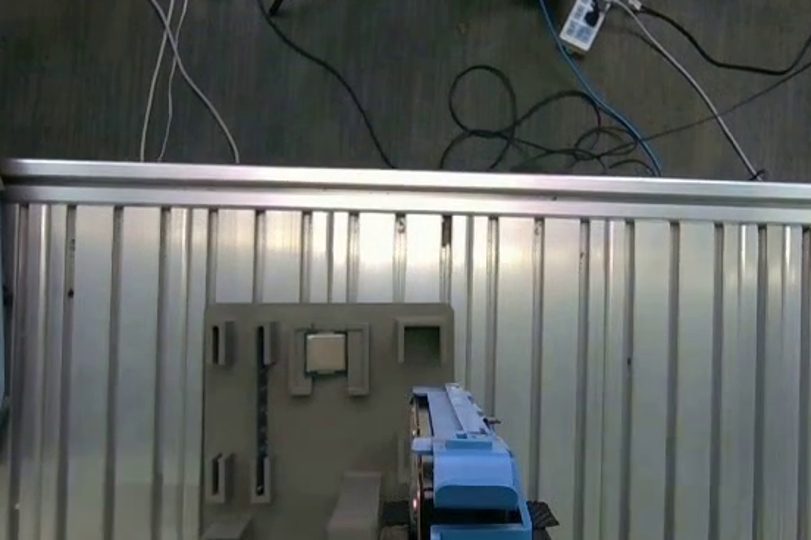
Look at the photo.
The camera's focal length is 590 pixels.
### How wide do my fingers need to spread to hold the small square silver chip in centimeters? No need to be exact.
3 cm

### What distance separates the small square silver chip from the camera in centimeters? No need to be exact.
48 cm

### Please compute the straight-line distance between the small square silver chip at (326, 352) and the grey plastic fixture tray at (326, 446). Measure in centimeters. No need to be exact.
8 cm

